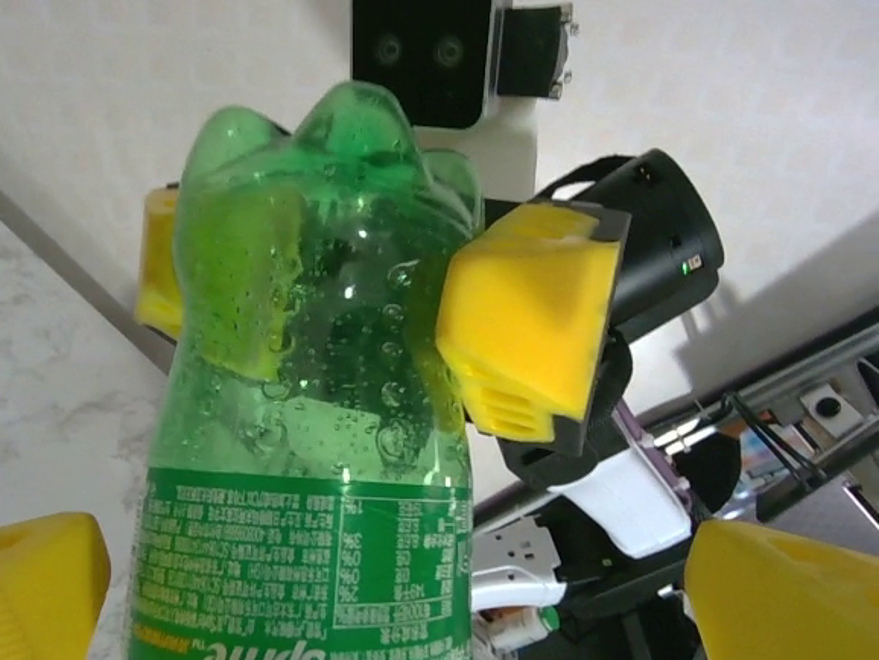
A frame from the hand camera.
1. From the wrist camera view, how far is the green bottle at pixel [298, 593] from the fingertips? Roughly is fine.
2cm
